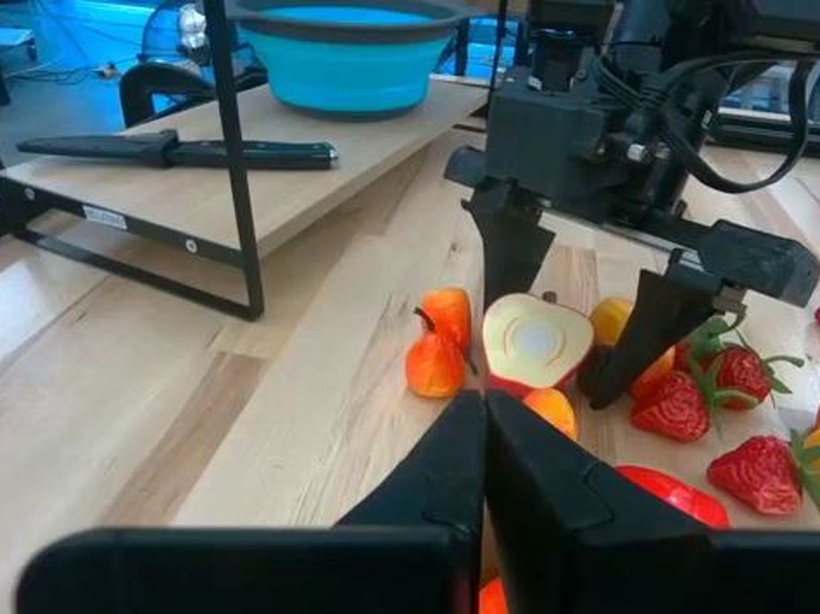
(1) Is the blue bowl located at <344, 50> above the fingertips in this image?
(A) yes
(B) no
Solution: A
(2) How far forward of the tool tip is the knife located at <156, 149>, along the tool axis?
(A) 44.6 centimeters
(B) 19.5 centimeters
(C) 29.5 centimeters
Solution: C
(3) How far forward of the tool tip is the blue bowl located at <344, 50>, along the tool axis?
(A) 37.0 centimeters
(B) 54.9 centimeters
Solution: A
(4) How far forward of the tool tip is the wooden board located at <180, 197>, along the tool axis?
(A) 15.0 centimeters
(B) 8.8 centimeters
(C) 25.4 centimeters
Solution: C
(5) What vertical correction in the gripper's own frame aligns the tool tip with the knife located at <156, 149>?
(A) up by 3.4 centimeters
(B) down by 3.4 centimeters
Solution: A
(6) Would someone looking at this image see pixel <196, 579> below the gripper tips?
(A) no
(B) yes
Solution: B
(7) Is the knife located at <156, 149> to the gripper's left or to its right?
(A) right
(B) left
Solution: B
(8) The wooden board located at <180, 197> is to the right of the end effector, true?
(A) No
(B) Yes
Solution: A
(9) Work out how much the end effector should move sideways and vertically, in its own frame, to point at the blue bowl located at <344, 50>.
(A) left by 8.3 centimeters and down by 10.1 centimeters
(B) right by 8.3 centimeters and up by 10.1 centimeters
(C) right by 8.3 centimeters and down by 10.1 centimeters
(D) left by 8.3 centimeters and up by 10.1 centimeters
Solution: D
